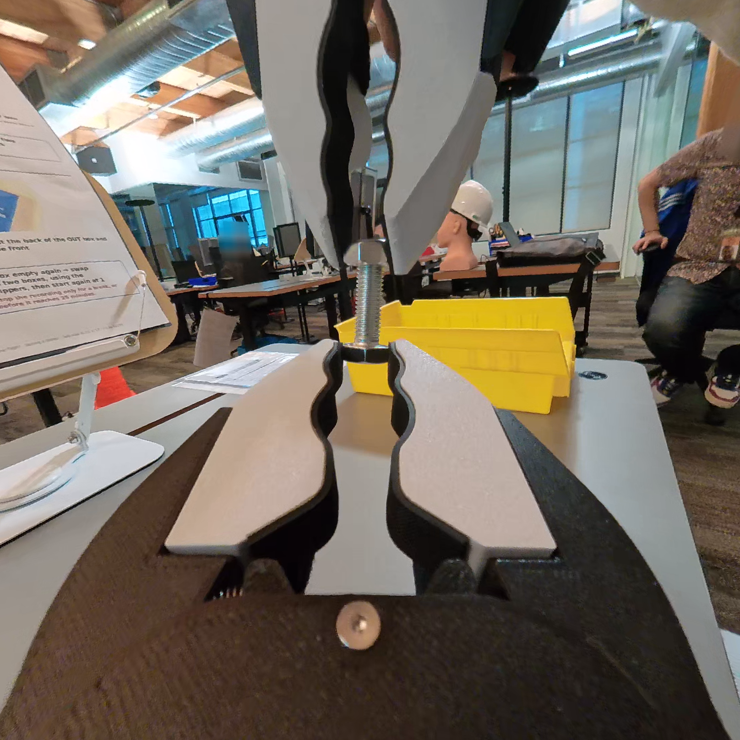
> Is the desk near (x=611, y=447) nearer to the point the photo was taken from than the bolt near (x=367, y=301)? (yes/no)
no
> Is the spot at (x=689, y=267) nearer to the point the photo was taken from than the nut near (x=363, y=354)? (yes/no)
no
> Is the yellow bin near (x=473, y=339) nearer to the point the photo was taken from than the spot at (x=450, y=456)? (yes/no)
no
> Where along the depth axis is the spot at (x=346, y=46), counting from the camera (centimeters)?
Roughly 11.0 centimeters.
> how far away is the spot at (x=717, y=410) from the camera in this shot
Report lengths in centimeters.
Maybe 170.7 centimeters.
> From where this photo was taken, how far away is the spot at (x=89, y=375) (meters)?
It's 0.383 meters away.
